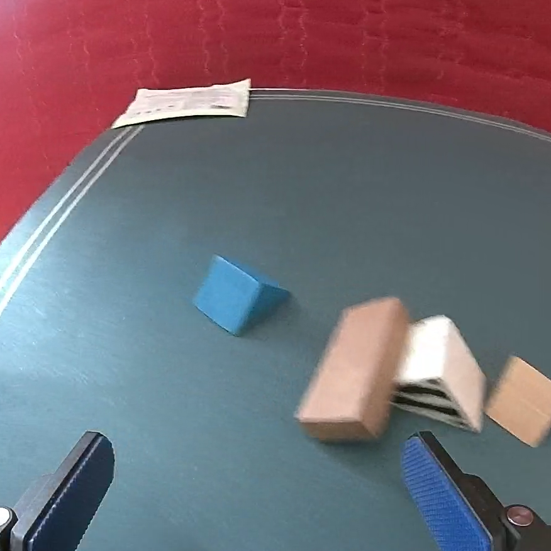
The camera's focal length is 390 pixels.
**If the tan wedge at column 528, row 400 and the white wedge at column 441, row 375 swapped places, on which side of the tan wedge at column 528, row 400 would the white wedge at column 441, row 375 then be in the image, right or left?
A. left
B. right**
B

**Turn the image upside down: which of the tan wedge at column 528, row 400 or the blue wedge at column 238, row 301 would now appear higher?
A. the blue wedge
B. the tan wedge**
B

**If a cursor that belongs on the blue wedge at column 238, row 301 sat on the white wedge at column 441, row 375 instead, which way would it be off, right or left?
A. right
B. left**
A

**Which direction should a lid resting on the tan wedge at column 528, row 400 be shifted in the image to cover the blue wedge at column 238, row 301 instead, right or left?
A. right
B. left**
B

